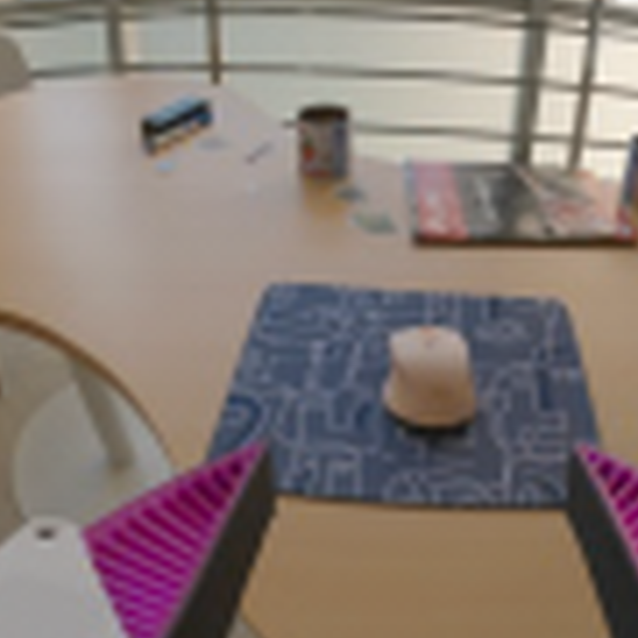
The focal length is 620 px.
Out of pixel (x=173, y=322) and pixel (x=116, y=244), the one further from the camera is pixel (x=116, y=244).
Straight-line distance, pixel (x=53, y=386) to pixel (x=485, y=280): 135.0cm.
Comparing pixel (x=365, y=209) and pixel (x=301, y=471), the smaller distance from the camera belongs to pixel (x=301, y=471).
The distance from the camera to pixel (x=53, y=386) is 159.9cm.
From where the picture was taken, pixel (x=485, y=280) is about 63.3cm away.
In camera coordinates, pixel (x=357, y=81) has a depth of 208.6cm.
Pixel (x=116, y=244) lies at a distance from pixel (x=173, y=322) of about 17.1cm.
